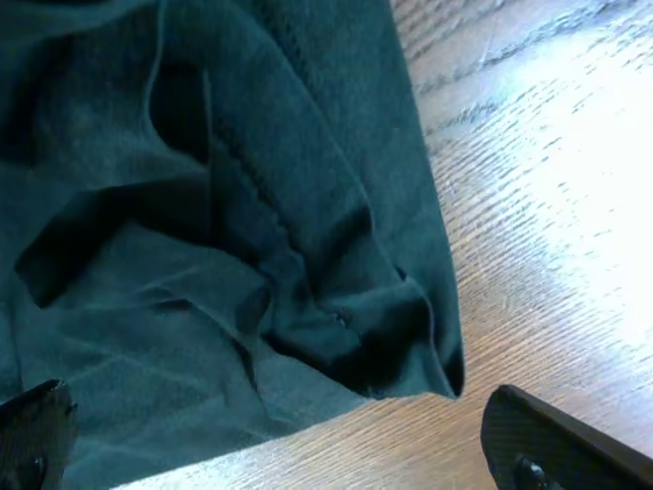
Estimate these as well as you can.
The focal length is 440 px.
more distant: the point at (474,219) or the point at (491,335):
The point at (491,335)
